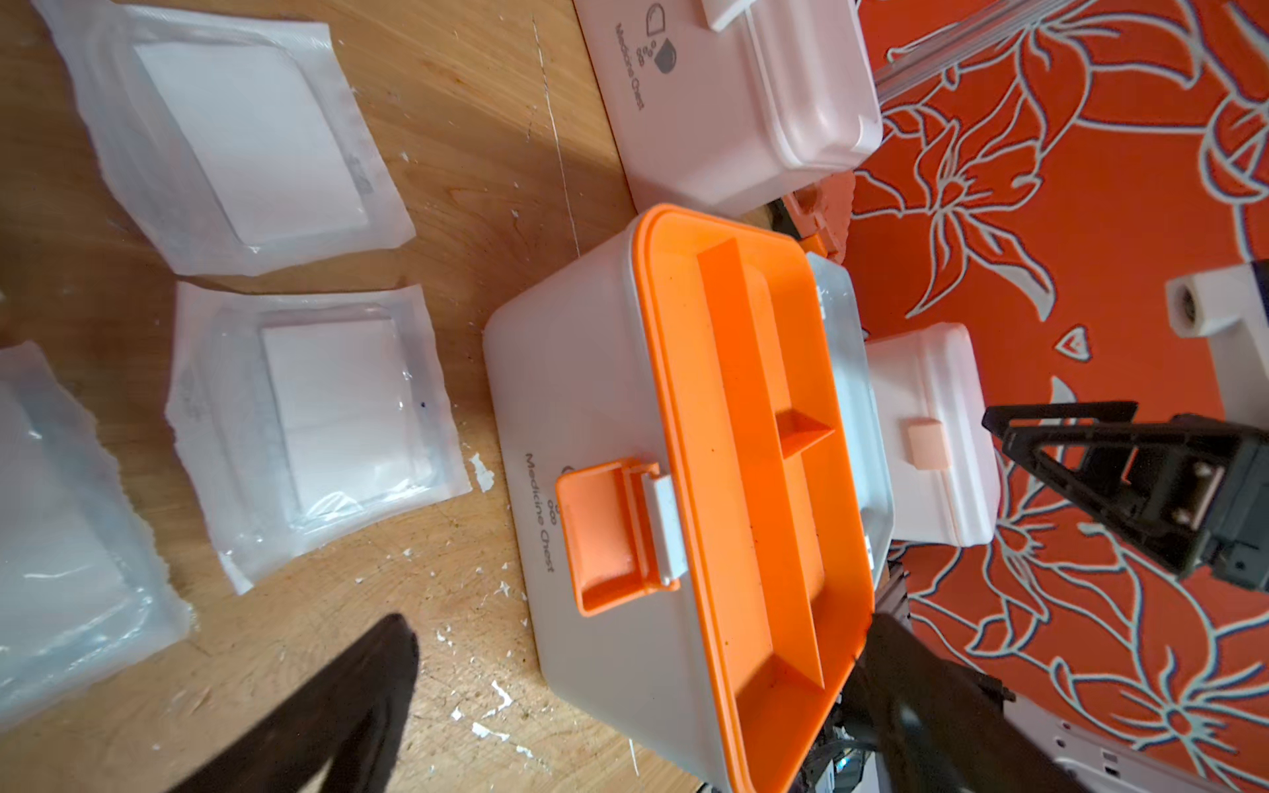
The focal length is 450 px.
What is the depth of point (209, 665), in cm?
15.6
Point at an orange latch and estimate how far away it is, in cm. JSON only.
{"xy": [605, 519], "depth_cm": 16.0}
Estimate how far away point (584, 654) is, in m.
0.207
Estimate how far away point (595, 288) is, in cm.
17.4
